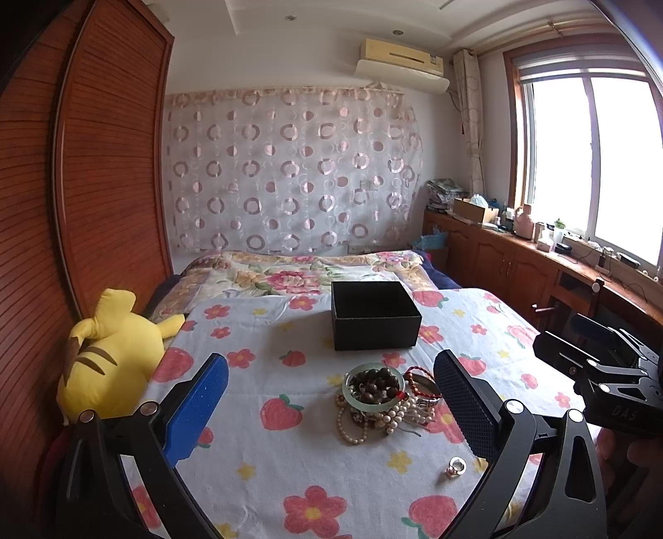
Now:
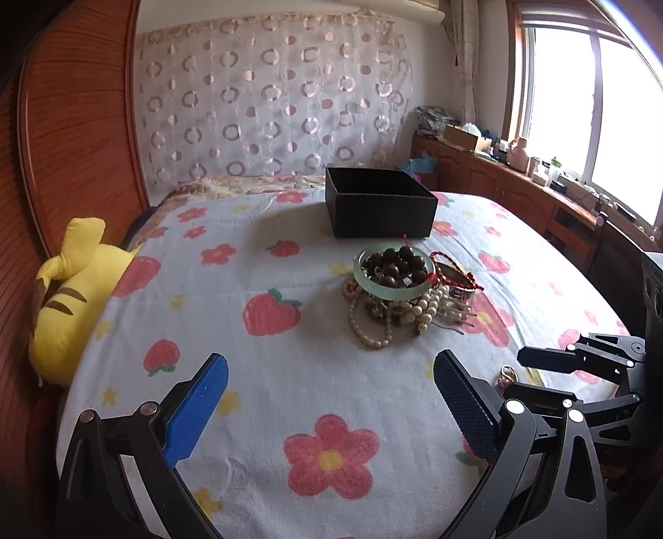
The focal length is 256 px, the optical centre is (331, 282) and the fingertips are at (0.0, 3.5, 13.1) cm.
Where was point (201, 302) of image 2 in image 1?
[227, 398]
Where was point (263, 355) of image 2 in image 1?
[273, 443]
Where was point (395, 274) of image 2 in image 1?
[373, 391]
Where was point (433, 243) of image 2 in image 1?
[417, 351]
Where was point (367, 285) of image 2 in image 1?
[351, 400]
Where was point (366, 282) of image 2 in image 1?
[350, 398]
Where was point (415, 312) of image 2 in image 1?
[385, 420]
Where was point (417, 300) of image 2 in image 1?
[388, 411]
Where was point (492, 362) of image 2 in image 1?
[444, 456]
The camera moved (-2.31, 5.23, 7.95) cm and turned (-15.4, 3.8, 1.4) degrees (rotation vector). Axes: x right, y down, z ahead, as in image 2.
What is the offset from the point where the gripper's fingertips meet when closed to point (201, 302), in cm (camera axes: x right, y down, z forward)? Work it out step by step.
Same point in image 1: (227, 398)
Lens distortion: too large to triangulate
Depth ≈ 21.4 cm
Right of the camera ≈ -12.0 cm
Down from the camera ≈ 1.9 cm
From the fingertips = (right, down, depth) − fingertips = (-12.0, 1.9, 21.4) − (0.0, 3.5, 13.1) = (-12.0, -1.6, 8.3) cm
Between the fingers? no
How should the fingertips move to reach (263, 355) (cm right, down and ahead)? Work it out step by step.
Same point in image 1: (273, 443)
Lens distortion: too large to triangulate
Depth ≈ 17.5 cm
Right of the camera ≈ -4.9 cm
Down from the camera ≈ 5.3 cm
From the fingertips = (right, down, depth) − fingertips = (-4.9, 5.3, 17.5) − (0.0, 3.5, 13.1) = (-4.9, 1.8, 4.4) cm
Between the fingers? no
